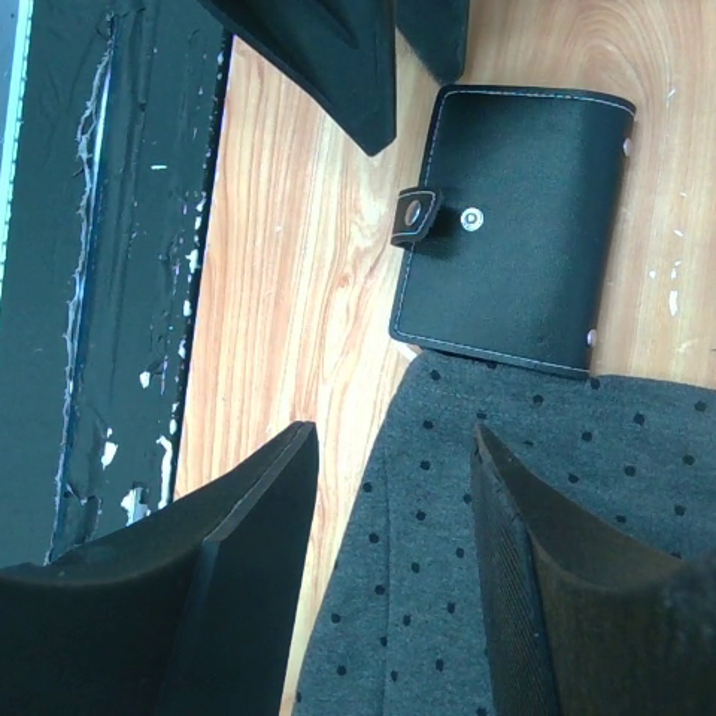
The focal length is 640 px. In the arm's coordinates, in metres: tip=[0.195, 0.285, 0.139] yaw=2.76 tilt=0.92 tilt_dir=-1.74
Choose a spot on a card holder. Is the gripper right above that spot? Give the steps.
Card holder: pixel (504, 217)
Spot straight below the gripper: (469, 410)
Offset right in the picture ~ 0.015 m
Offset up in the picture ~ 0.074 m
Picture right, in the arm's axes = (cos(yaw), sin(yaw)) = (cos(2.76), sin(2.76)) = (-0.928, 0.372)
Picture up, in the arm's axes = (-sin(yaw), cos(yaw)) = (-0.372, -0.928)
Move = offset right * picture right + offset up * picture up = 0.015 * (-0.928, 0.372) + 0.074 * (-0.372, -0.928) = (-0.041, -0.063) m
Target = tip + move = (0.195, 0.285) + (-0.041, -0.063) = (0.154, 0.222) m
Distance to move = sqrt((-0.041)**2 + (-0.063)**2) = 0.075 m
Lined up (within 0.02 m)? 0.075 >= 0.02, so no
